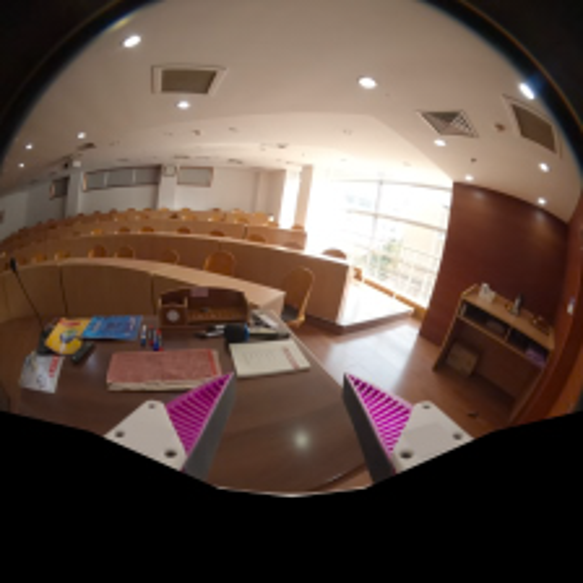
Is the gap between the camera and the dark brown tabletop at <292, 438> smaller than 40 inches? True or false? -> true
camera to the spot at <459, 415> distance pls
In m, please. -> 1.544
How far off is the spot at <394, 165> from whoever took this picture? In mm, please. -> 3129
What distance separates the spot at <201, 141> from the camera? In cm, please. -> 313.2
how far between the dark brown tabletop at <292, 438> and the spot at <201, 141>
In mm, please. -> 4296
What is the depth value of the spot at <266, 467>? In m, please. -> 0.385
